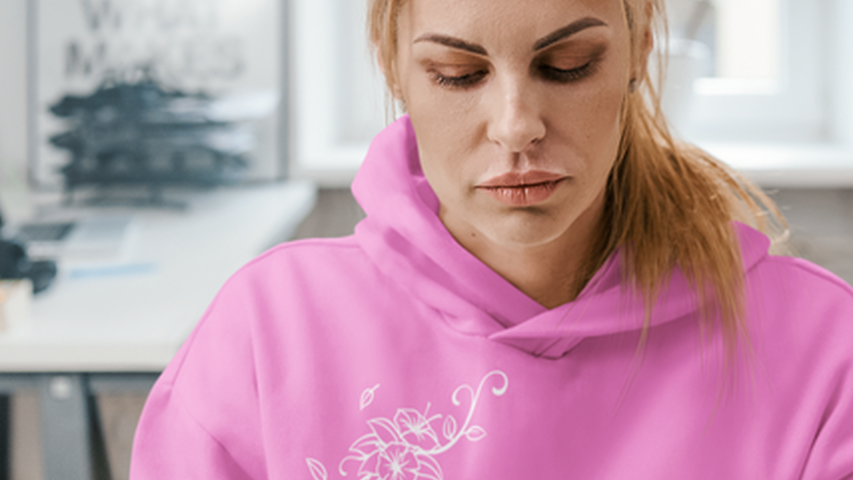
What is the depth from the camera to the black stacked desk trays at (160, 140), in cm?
217.0
